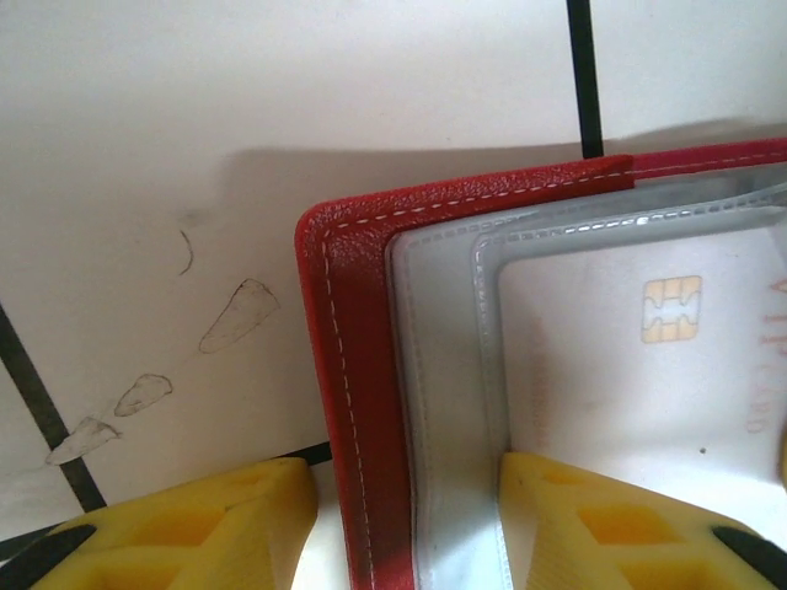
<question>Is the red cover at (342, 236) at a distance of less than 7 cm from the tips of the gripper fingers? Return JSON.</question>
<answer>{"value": true}</answer>
